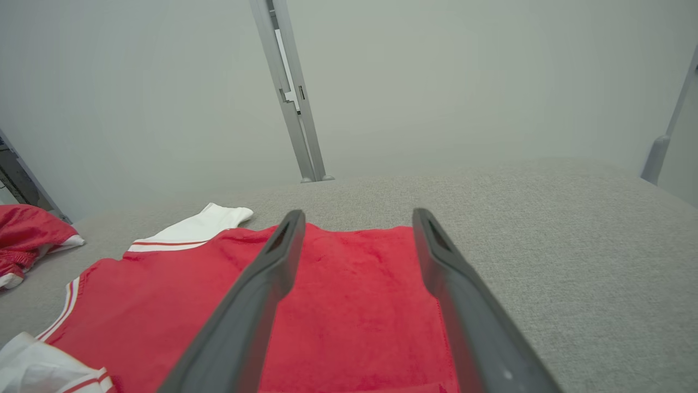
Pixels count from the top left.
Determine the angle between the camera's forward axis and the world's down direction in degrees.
Approx. 62 deg
